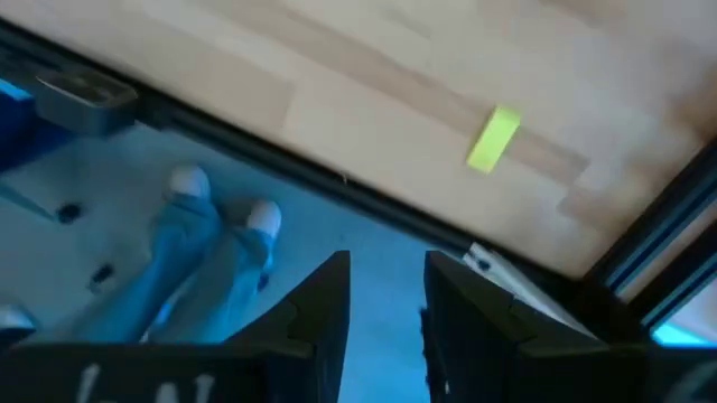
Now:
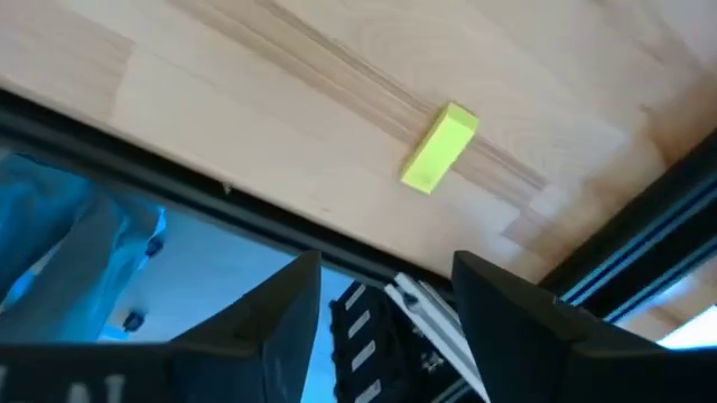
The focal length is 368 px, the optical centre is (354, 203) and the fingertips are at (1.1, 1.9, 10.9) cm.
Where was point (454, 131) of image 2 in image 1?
[502, 125]
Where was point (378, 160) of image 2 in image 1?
[448, 150]
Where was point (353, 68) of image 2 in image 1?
[427, 88]
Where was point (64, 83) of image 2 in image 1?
[257, 111]
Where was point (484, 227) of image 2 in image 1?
[541, 204]
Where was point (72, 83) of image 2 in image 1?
[261, 111]
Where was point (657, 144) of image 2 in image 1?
[687, 123]
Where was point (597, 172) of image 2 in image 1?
[635, 152]
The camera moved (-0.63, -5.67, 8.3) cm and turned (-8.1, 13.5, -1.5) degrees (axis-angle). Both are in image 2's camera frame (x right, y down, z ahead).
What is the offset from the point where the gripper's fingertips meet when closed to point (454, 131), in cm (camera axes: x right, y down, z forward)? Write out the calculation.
Same point in image 1: (502, 125)
Lens distortion: small
With the camera's turn undone = (502, 125) rotated by (8.1, -13.5, 1.5) degrees = (415, 78)
Parallax in y = 78 - 131 = -53 px
Pixels from centre = 78 - 203 = -125 px
Depth = (focal length × move down - pixels from centre × move ahead) / parallax = (368 × (-5.67) - (-125) × 8.3) / (-53) = (-2086.56 - (-1037.5)) / (-53) = -1049.06 / (-53) = 19.8 cm
Right of the camera = (x - centre x) × depth / focal length = (454 - 354) × 19.8 / 368 = 5.4 cm
Down from the camera = (y - centre y) × depth / focal length = (131 - 203) × 19.8 / 368 = -3.9 cm
Offset = (right, down, depth) - fingertips = (5.4, -3.9, 19.8) - (1.1, 1.9, 10.9) = (4.3, -5.8, 8.9) cm
Would closing now pinch that exact spot? no
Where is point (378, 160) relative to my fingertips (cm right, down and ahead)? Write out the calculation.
Same point in image 1: (448, 150)
Lens distortion: small
With the camera's turn undone = (448, 150) rotated by (8.1, -13.5, 1.5) degrees = (363, 99)
Parallax in y = 99 - 160 = -61 px
Pixels from centre = 99 - 203 = -104 px
Depth = (focal length × move down - pixels from centre × move ahead) / parallax = (368 × (-5.67) - (-104) × 8.3) / (-61) = (-2086.56 - (-863.2)) / (-61) = -1223.36 / (-61) = 20.1 cm
Right of the camera = (x - centre x) × depth / focal length = (378 - 354) × 20.1 / 368 = 1.3 cm
Down from the camera = (y - centre y) × depth / focal length = (160 - 203) × 20.1 / 368 = -2.3 cm
Offset = (right, down, depth) - fingertips = (1.3, -2.3, 20.1) - (1.1, 1.9, 10.9) = (0.2, -4.2, 9.2) cm
Would closing now pinch that exact spot? no
